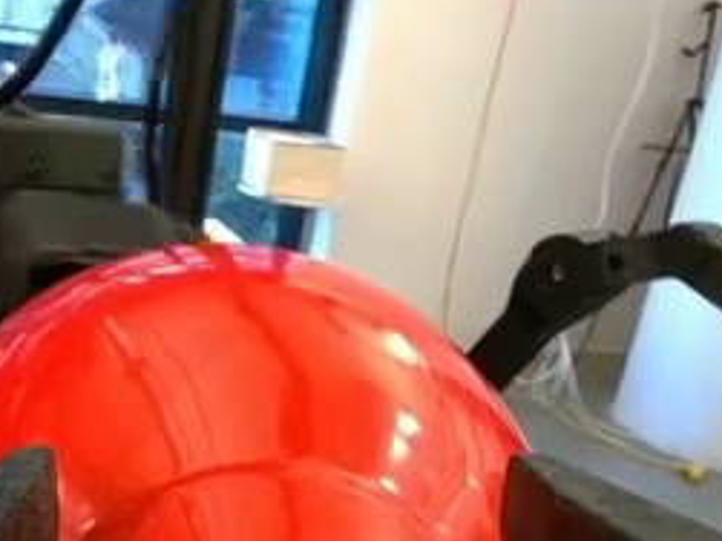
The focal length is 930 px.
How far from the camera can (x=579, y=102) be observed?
107.61 inches

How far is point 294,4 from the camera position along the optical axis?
8.710 ft

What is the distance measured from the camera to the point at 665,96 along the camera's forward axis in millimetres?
2819

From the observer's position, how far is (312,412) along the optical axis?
0.115m

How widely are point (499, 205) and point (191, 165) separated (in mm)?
2135

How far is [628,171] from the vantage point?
284.3 cm

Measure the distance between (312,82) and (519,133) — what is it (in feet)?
1.907

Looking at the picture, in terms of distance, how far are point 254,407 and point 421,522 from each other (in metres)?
0.024

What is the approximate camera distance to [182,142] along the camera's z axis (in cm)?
64.7

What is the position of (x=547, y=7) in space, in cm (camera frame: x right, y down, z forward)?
(46.8, -68.4, 262.6)

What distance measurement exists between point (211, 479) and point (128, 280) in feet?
0.119

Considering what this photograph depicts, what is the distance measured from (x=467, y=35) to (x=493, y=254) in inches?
23.85

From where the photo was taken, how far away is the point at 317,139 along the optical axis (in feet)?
8.254

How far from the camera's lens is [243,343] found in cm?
11.9

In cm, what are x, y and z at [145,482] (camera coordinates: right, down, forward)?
(-2.5, 2.5, 10.6)

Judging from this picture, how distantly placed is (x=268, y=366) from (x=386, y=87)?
2467 millimetres

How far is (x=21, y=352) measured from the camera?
119 millimetres

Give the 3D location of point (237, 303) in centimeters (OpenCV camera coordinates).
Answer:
(-1.7, 0.4, 12.4)

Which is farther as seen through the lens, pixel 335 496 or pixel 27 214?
pixel 27 214
